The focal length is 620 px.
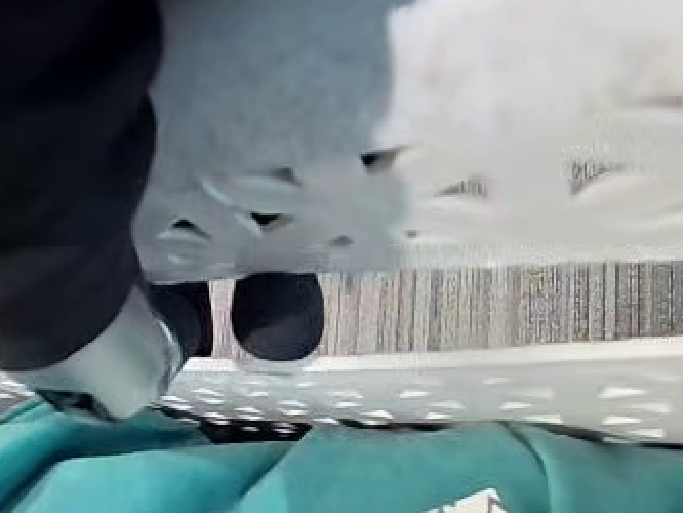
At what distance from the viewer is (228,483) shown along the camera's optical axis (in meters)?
0.17

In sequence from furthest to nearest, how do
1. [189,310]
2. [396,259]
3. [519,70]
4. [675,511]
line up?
[675,511], [189,310], [396,259], [519,70]

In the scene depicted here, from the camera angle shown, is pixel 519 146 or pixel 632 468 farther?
pixel 632 468

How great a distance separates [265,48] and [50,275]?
32 mm

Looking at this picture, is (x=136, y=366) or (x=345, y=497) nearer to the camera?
(x=136, y=366)

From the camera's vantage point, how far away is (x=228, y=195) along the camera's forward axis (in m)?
0.08

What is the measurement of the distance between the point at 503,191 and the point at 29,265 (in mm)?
51

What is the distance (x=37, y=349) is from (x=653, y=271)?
5.33 inches

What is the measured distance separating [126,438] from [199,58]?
15.8 centimetres

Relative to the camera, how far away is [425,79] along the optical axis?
0.06 meters

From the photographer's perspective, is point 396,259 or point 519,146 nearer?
point 519,146

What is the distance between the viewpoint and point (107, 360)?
0.09m

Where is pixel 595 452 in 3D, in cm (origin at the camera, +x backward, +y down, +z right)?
(-15.5, 4.5, 5.7)

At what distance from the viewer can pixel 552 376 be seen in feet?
0.44

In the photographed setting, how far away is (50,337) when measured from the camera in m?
0.07

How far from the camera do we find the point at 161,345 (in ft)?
0.32

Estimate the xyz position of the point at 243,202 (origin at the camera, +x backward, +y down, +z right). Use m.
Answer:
(-0.078, -0.007, -0.013)

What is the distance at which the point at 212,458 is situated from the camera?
0.17 metres

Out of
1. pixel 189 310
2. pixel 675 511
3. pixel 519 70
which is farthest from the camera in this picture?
pixel 675 511

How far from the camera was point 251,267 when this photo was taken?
0.10 meters

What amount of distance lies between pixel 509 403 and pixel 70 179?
12.4 centimetres

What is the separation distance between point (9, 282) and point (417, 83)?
44mm

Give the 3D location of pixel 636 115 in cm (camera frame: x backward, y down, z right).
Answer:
(-5.8, -1.2, 2.5)
